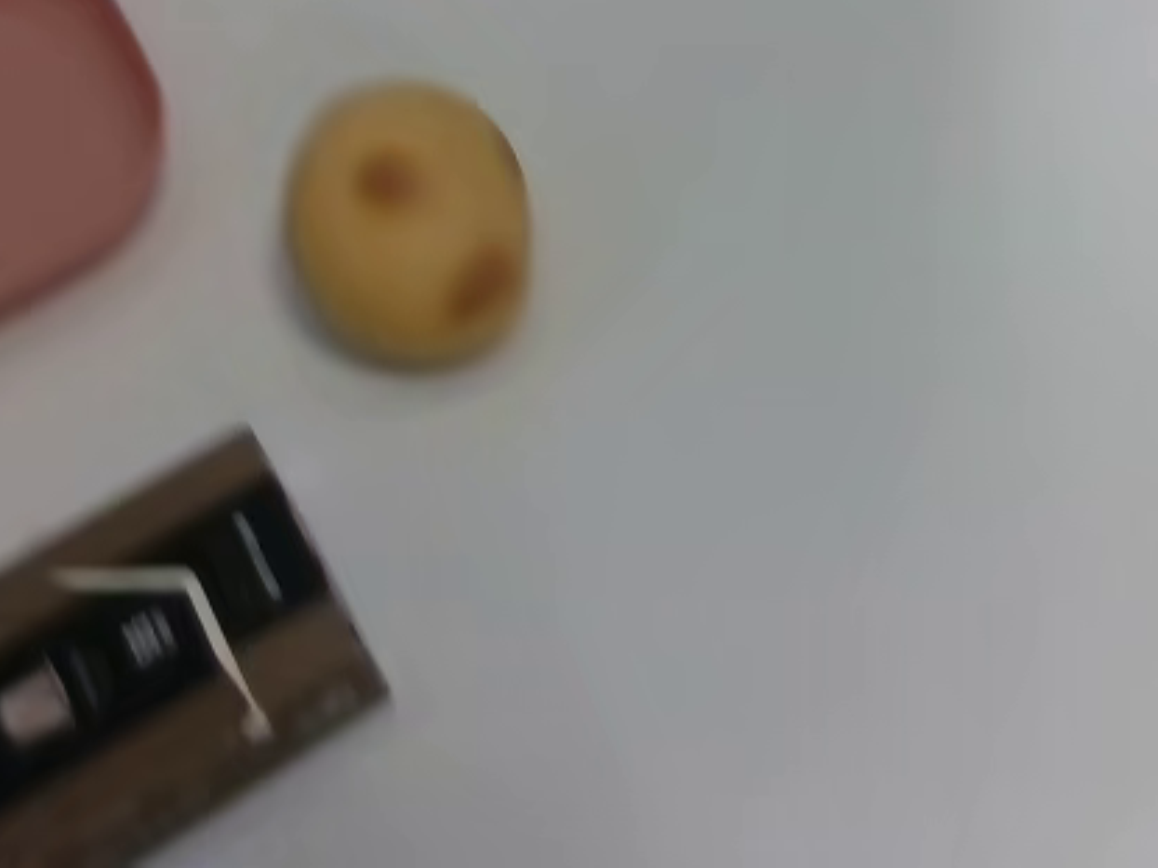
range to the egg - 15.3 inches
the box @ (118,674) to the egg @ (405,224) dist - 4.4 inches
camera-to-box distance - 13.5 inches
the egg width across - 2.3 inches
